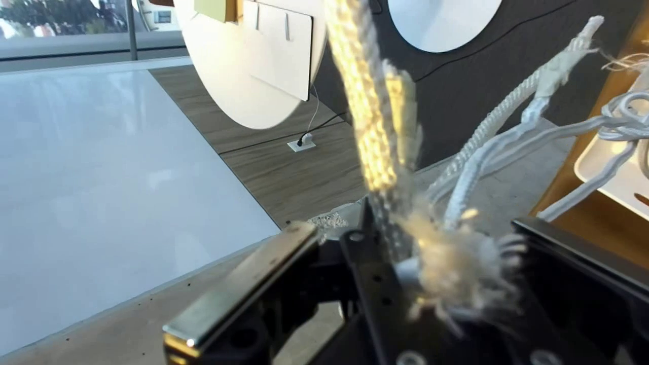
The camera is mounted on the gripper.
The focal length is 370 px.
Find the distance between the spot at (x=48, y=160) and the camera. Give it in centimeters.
172.9
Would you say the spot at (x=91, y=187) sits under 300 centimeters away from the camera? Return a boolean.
True
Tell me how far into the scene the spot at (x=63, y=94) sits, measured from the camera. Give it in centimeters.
213.6
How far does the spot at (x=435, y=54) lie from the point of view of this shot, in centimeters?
178.8
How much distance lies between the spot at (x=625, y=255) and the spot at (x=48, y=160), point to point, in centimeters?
211.7
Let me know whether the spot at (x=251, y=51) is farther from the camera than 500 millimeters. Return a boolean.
True
